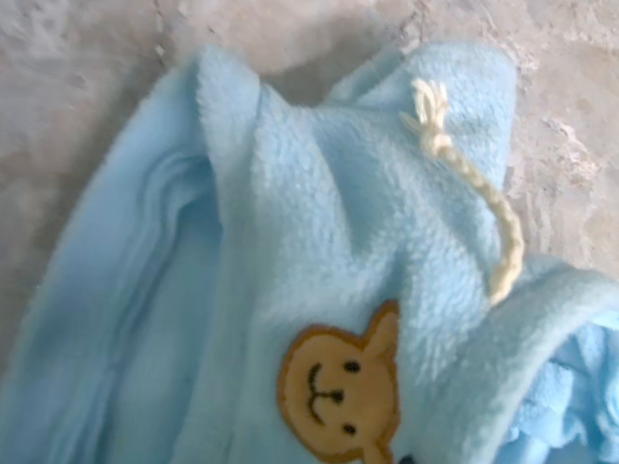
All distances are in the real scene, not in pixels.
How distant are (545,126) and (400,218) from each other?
0.395 ft

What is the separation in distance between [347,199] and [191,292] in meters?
0.05

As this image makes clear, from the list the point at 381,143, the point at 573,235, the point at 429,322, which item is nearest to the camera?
the point at 429,322

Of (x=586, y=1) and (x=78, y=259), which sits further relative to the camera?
(x=586, y=1)

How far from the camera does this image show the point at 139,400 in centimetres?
13.8

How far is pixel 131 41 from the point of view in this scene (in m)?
0.16

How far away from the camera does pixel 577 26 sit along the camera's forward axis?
0.628 feet

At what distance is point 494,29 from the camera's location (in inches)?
7.18

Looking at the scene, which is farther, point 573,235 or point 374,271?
point 573,235

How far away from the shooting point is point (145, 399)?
138 millimetres

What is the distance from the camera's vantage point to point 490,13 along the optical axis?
18.3 cm

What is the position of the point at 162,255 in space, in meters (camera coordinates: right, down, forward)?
(-0.036, 0.005, 0.140)

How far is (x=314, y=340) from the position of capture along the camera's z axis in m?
0.10

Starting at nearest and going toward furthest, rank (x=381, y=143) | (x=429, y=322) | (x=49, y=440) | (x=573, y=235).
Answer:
(x=429, y=322) → (x=381, y=143) → (x=49, y=440) → (x=573, y=235)

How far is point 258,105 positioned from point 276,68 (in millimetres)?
52

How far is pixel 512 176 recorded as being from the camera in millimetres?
175

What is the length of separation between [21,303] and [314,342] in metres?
0.08

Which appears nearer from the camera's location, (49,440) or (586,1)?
(49,440)

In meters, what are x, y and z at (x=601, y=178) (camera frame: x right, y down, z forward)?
(0.128, -0.022, 0.183)

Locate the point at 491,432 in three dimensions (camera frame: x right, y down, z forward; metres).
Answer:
(0.031, 0.032, 0.076)

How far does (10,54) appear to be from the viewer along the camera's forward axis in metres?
0.15

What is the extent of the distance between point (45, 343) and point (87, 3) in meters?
0.09

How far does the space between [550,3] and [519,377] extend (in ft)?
0.59
